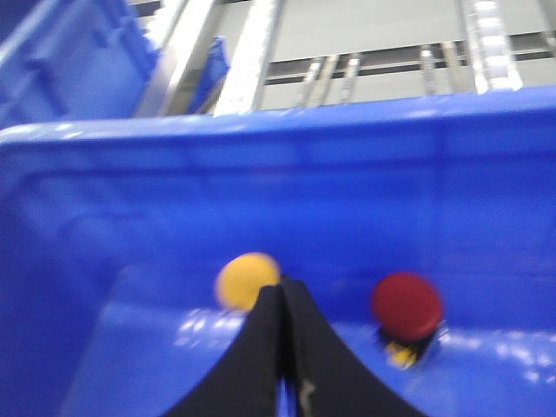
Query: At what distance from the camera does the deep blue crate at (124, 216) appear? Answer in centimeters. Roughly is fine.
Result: about 32 cm
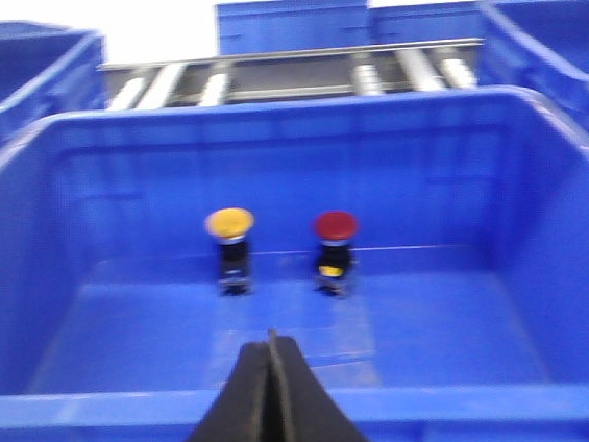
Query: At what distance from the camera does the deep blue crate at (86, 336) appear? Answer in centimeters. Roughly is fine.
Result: about 46 cm
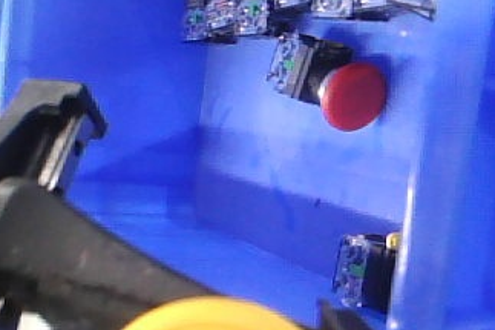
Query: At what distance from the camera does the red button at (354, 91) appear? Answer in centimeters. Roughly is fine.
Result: about 41 cm
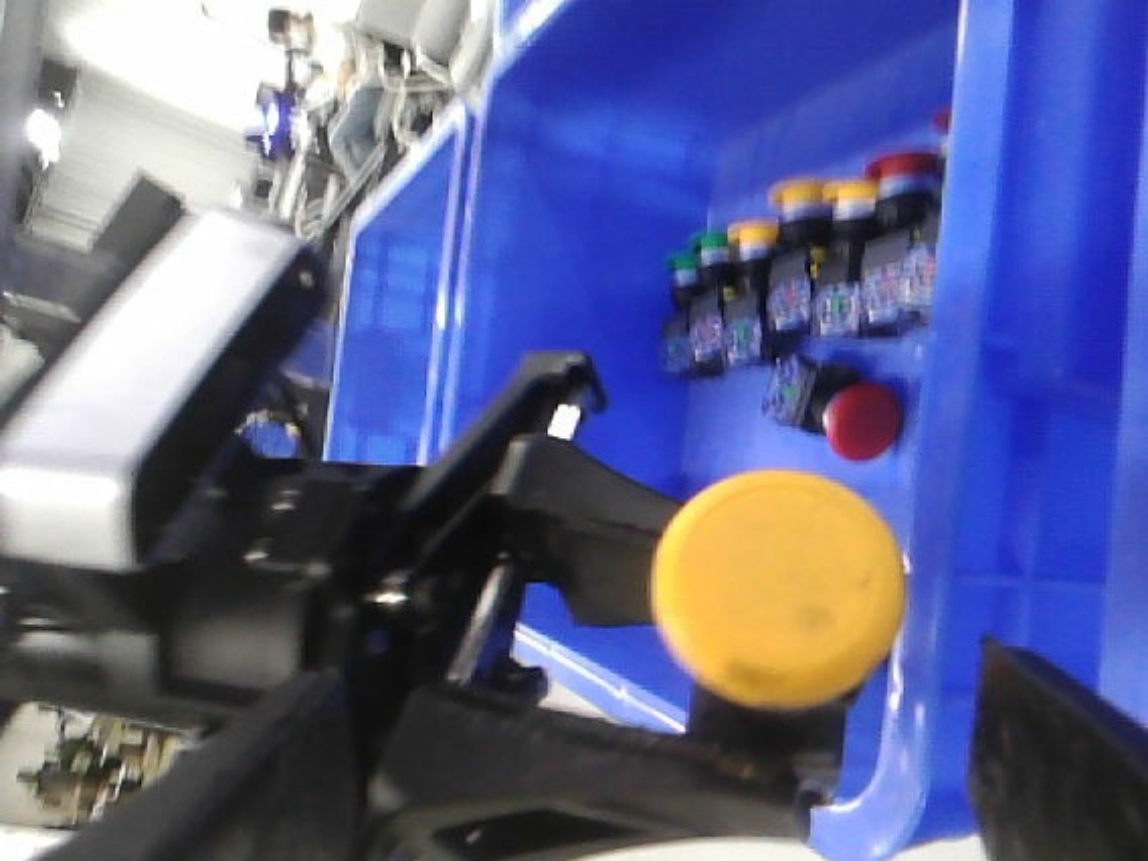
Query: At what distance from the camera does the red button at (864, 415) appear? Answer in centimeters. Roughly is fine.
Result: about 47 cm
